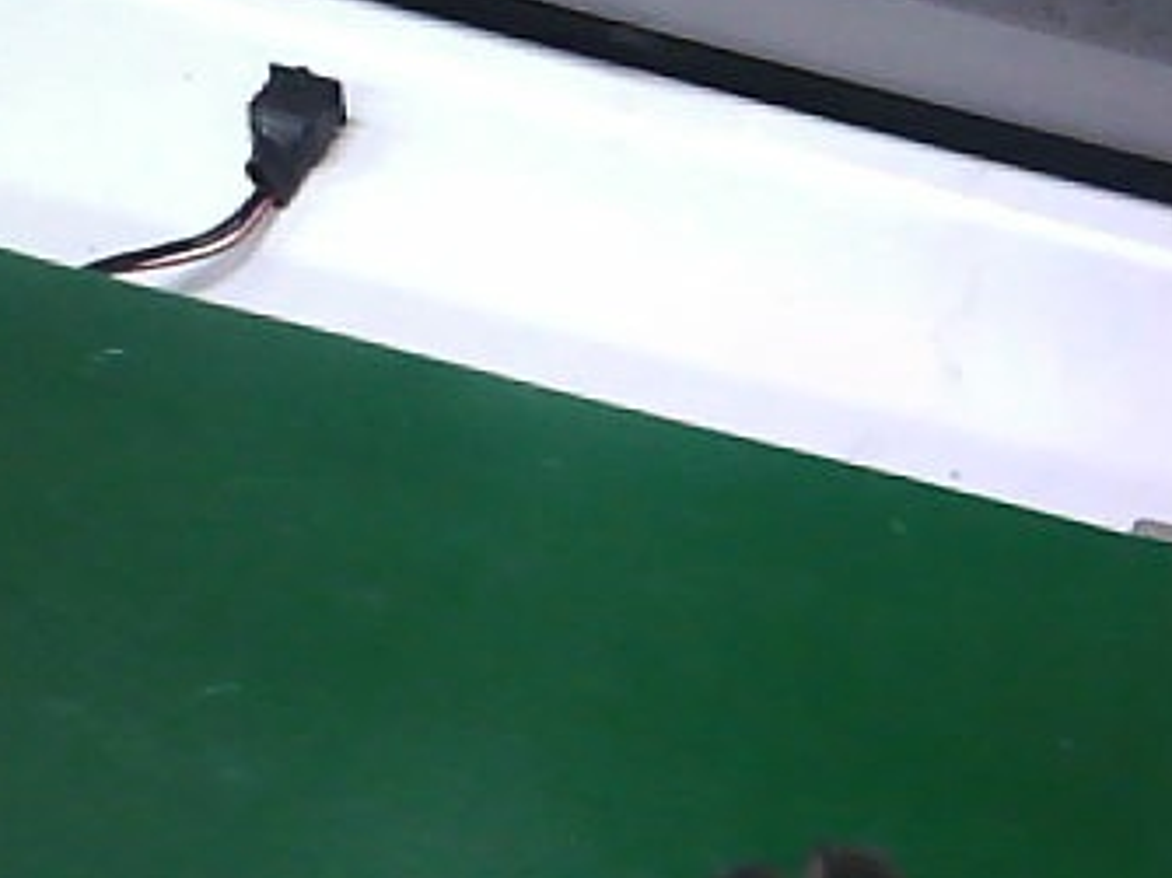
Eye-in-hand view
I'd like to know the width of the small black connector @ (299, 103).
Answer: 2.2 centimeters
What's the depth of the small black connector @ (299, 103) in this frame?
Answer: 47.2 centimeters
